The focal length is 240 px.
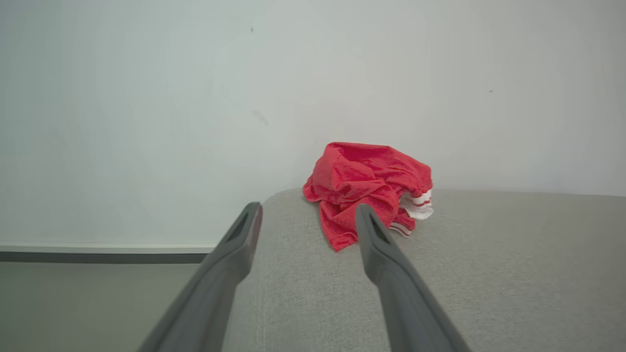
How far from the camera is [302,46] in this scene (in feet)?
1.50

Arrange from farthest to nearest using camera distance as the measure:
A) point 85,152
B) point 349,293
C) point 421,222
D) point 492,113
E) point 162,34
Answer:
point 492,113 → point 85,152 → point 162,34 → point 421,222 → point 349,293

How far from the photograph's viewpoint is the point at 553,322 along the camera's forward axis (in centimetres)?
22.0

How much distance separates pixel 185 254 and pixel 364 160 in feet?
1.91

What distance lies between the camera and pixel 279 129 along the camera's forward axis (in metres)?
0.53

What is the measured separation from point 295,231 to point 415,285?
277 mm

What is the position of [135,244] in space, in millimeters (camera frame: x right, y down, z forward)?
(-483, 133, 633)

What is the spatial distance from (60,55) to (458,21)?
774 millimetres

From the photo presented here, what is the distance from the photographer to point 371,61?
0.49 metres

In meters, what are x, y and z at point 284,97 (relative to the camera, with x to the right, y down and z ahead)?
(-0.059, -0.208, 0.501)

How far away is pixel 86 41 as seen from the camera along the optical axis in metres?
0.40

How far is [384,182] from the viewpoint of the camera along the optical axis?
0.30 meters

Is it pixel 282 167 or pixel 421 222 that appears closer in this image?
pixel 421 222

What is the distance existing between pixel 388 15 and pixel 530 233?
0.46 meters

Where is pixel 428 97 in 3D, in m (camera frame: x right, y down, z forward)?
(0.267, -0.226, 0.540)

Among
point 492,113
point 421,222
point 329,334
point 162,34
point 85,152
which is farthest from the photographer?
point 492,113

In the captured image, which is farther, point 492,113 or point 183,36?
point 492,113

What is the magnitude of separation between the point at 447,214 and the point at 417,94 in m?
0.30

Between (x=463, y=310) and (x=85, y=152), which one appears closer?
(x=463, y=310)

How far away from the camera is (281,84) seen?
48.7 centimetres

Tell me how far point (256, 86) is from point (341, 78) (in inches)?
7.03

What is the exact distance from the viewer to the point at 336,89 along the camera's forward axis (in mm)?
506

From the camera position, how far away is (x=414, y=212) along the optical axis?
0.30 meters
